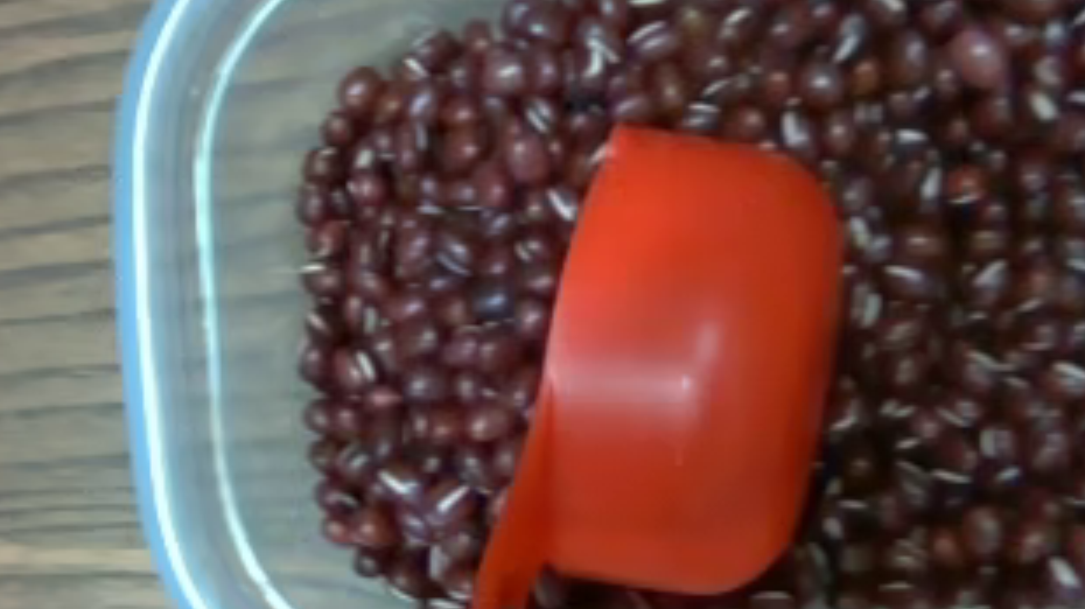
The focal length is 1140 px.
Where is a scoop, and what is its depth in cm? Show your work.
Location: (659, 488)
Edges: (541, 390), (810, 466)
Apparent size = √((810 - 541)² + (466 - 390)²) = 280 px
Actual size ≈ 3.5 cm
Depth = focal length × actual size / apparent size = 1140 × 3.5 / 280 = 14.2 cm
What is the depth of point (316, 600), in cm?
20.3
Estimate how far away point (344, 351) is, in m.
0.170
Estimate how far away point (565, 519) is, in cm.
13.7
